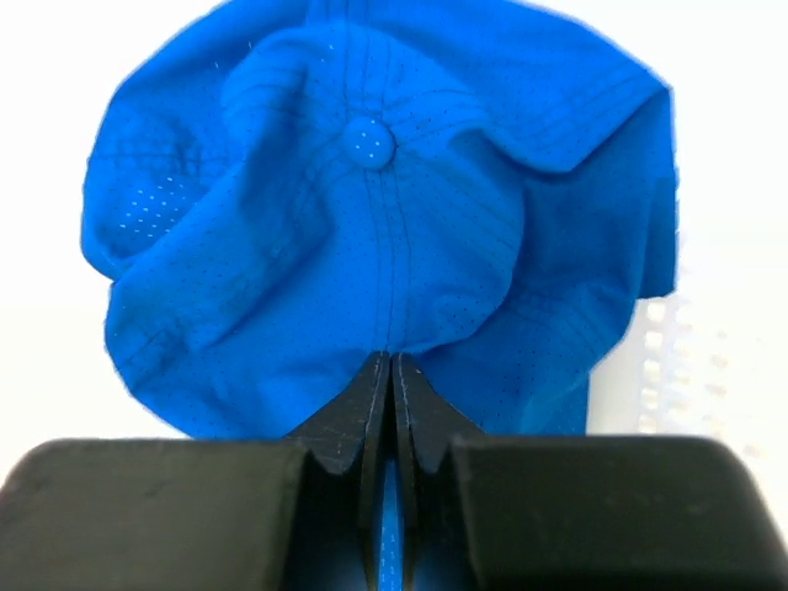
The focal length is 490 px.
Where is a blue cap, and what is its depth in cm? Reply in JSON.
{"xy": [329, 181], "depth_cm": 14.1}
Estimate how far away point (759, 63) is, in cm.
17.2
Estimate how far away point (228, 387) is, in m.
0.152
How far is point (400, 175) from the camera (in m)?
0.138
